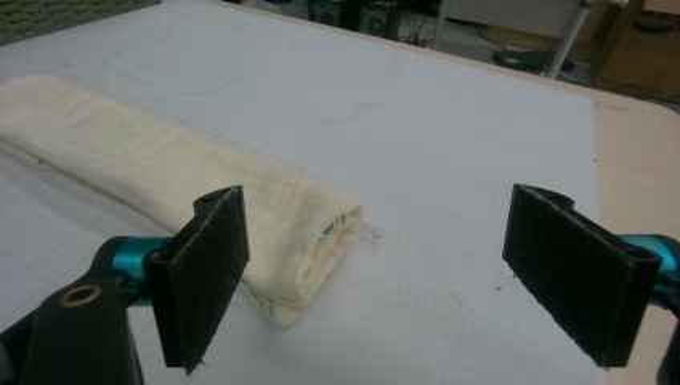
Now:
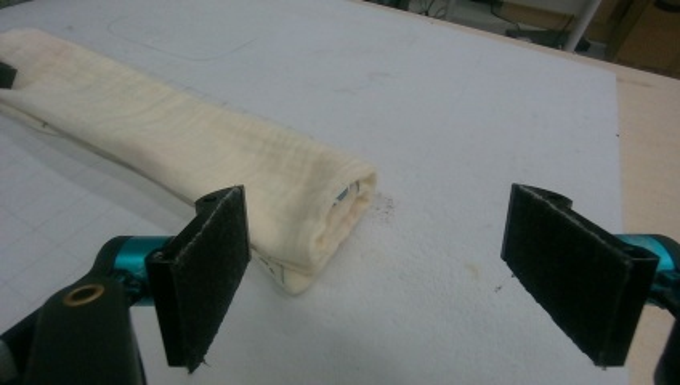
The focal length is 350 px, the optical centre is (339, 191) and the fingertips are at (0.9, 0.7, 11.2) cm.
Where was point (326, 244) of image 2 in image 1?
[313, 277]
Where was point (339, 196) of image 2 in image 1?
[324, 231]
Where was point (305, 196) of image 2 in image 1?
[293, 230]
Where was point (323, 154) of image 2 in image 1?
[310, 188]
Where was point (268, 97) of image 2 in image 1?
[259, 129]
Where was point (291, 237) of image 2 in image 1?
[280, 271]
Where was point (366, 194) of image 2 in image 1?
[352, 227]
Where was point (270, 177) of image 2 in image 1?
[260, 211]
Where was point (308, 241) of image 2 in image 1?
[296, 275]
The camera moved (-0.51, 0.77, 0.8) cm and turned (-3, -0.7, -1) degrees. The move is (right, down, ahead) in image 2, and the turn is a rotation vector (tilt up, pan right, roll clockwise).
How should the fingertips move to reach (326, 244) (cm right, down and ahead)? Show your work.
Match in image 1: (313, 277)
Lens distortion: small
Corrected for the turn = (313, 277) rotated by (3, 0.7, 1) degrees = (316, 257)
Shift in y = 257 - 244 = 13 px
Pixels from centre = 257 - 191 = 66 px
Depth = (focal length × move down - pixels from centre × move ahead) / shift = (350 × 0.77 - 66 × 0.8) / 13 = (269.5 - 52.8) / 13 = 216.7 / 13 = 16.7 cm
Right of the camera = (x - centre x) × depth / focal length = (326 - 339) × 16.7 / 350 = -0.6 cm
Down from the camera = (y - centre y) × depth / focal length = (244 - 191) × 16.7 / 350 = 2.5 cm
Offset = (right, down, depth) - fingertips = (-0.6, 2.5, 16.7) - (0.9, 0.7, 11.2) = (-1.5, 1.8, 5.5) cm
Is that point where the fingertips would close? no
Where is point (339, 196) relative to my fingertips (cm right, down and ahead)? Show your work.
Match in image 1: (324, 231)
Lens distortion: small
Corrected for the turn = (324, 231) rotated by (3, 0.7, 1) degrees = (328, 212)
Shift in y = 212 - 196 = 16 px
Pixels from centre = 212 - 191 = 21 px
Depth = (focal length × move down - pixels from centre × move ahead) / shift = (350 × 0.77 - 21 × 0.8) / 16 = (269.5 - 16.8) / 16 = 252.7 / 16 = 15.8 cm
Right of the camera = (x - centre x) × depth / focal length = (339 - 339) × 15.8 / 350 = 0.0 cm
Down from the camera = (y - centre y) × depth / focal length = (196 - 191) × 15.8 / 350 = 0.2 cm
Offset = (right, down, depth) - fingertips = (0.0, 0.2, 15.8) - (0.9, 0.7, 11.2) = (-0.9, -0.5, 4.6) cm
Is that point where the fingertips would close? no
